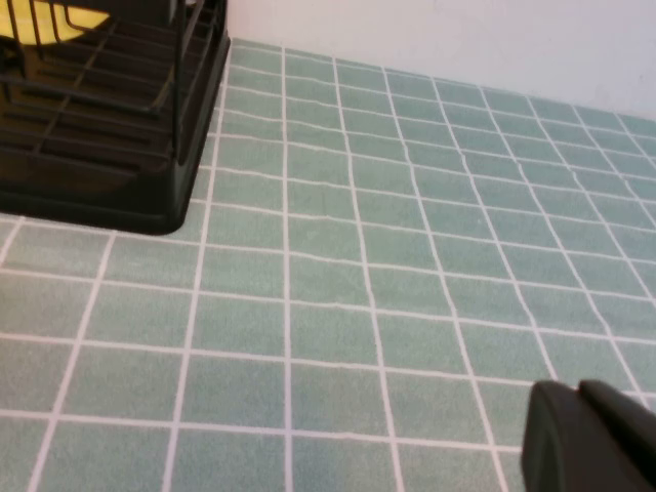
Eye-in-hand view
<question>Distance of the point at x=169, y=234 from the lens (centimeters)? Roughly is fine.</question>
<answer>About 31 cm.</answer>
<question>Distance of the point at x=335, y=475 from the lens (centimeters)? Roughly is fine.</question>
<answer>About 23 cm.</answer>
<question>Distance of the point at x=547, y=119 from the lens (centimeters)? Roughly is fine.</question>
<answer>About 50 cm.</answer>
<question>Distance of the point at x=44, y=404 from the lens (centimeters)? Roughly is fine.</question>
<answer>About 23 cm.</answer>
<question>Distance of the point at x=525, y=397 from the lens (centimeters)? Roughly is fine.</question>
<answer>About 28 cm.</answer>
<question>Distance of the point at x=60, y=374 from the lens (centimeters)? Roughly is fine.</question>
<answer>About 24 cm.</answer>
